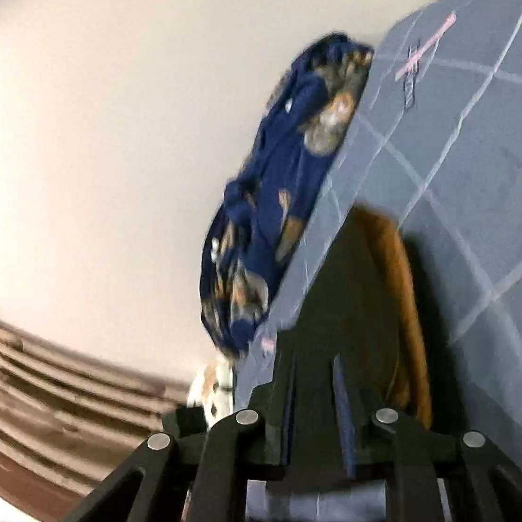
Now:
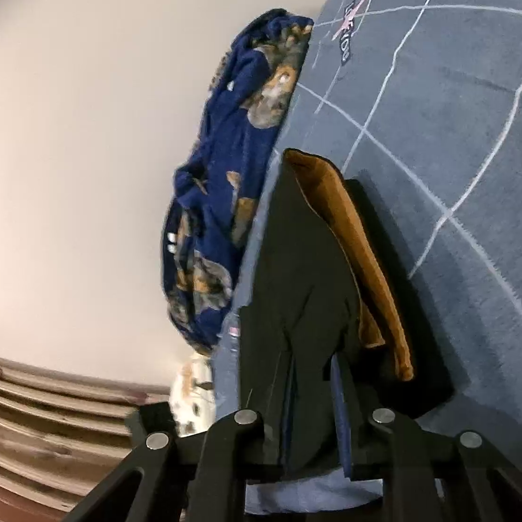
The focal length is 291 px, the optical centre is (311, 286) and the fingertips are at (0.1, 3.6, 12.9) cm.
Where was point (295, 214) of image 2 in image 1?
[353, 263]
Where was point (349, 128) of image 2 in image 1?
[407, 181]
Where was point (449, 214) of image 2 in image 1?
[494, 296]
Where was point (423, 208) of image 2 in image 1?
[471, 284]
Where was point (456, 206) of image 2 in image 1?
[501, 292]
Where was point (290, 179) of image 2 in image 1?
[355, 234]
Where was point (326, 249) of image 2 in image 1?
[376, 299]
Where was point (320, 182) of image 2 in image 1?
[380, 238]
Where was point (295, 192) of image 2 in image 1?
[359, 249]
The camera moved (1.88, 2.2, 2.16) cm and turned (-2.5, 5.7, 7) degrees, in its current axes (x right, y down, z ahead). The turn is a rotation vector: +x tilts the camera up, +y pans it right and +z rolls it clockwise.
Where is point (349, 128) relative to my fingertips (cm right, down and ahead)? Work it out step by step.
In image 1: (407, 181)
Lens distortion: too large to triangulate
Depth ≈ 22.4 cm
Right of the camera ≈ 3.3 cm
Down from the camera ≈ -13.7 cm
From the fingertips = (right, down, depth) - fingertips = (3.3, -13.7, 22.4) - (0.1, 3.6, 12.9) = (3.2, -17.3, 9.5) cm
Between the fingers? no
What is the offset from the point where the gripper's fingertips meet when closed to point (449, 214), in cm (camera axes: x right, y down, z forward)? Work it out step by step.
In image 1: (494, 296)
Lens distortion: too large to triangulate
Depth ≈ 12.4 cm
Right of the camera ≈ 6.6 cm
Down from the camera ≈ -3.4 cm
From the fingertips = (right, down, depth) - fingertips = (6.6, -3.4, 12.4) - (0.1, 3.6, 12.9) = (6.5, -7.0, -0.5) cm
Between the fingers? no
